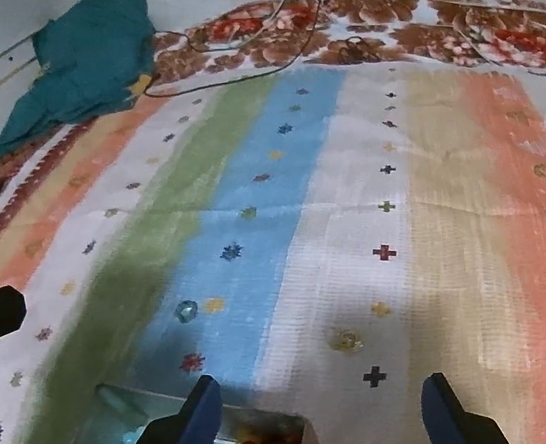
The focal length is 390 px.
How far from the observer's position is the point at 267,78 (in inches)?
27.29

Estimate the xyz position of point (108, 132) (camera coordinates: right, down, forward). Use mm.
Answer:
(-319, -182, 690)

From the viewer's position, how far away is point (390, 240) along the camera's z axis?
1.081 ft

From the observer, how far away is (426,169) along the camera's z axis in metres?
0.397

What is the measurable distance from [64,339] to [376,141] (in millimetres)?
411

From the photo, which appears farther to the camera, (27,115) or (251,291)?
(27,115)

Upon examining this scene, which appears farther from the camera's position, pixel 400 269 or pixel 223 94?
pixel 223 94

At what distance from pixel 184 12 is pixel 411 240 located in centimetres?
100.2

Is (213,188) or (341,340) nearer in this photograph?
(341,340)

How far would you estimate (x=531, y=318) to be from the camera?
0.790 ft

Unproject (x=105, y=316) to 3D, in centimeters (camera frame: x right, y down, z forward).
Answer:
(-16.4, 8.3, 33.9)

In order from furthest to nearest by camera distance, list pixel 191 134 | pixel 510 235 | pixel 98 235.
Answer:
pixel 191 134 → pixel 98 235 → pixel 510 235

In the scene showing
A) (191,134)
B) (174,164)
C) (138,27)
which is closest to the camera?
(174,164)

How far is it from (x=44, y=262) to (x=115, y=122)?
37.4 cm

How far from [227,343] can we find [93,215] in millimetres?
293

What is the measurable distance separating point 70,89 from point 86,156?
1.021ft

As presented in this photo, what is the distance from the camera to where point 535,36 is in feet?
2.056

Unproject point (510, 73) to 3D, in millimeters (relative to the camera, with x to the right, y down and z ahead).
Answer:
(412, -292, 571)

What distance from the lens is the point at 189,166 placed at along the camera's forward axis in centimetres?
50.9

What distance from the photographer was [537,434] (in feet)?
0.580

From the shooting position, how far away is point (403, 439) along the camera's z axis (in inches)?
7.94

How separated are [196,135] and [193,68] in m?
0.347

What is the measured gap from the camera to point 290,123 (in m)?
0.537
